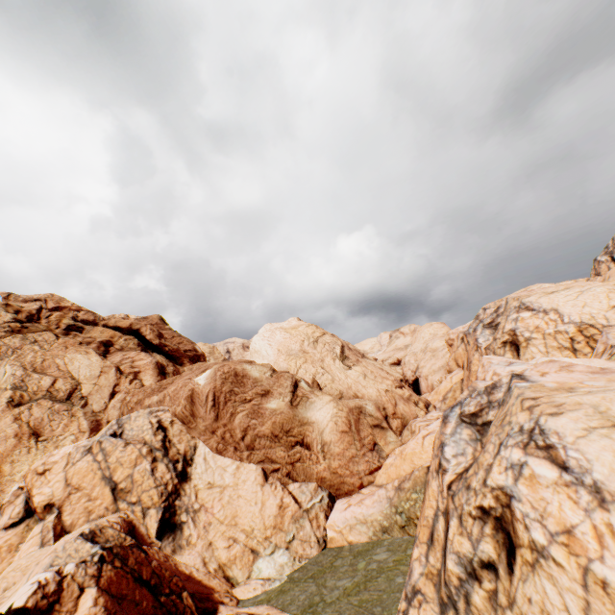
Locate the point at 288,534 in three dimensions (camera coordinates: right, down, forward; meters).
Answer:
(-1.17, 14.15, 19.14)

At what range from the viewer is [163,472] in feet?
68.7

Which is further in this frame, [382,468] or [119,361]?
[119,361]

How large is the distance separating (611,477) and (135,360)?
4084 centimetres

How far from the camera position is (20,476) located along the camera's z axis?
76.1 ft

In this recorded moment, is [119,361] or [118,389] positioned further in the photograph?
[119,361]

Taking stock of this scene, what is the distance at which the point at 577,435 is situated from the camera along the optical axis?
7.45 meters

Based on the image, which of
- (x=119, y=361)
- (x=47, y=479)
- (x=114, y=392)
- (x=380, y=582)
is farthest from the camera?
(x=119, y=361)

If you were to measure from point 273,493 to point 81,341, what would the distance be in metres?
29.9

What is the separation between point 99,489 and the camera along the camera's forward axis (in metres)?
19.8

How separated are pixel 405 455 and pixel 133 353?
32.8 meters

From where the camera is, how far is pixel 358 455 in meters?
24.0

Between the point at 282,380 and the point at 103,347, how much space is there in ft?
80.8

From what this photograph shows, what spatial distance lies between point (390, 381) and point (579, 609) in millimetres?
28719

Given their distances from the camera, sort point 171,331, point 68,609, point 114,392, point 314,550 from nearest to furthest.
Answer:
1. point 68,609
2. point 314,550
3. point 114,392
4. point 171,331

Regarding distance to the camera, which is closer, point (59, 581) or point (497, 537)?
point (497, 537)

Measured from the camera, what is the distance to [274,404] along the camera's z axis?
83.7 ft

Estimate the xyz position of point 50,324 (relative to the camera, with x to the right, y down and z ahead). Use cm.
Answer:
(-3054, 200, 3653)

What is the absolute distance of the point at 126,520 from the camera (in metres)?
18.3

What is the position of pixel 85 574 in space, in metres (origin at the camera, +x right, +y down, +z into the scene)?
(-7.55, 9.05, 10.44)

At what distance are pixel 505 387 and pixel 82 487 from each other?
25045 millimetres

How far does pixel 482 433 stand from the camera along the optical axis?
459 inches

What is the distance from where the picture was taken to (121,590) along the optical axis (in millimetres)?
10734
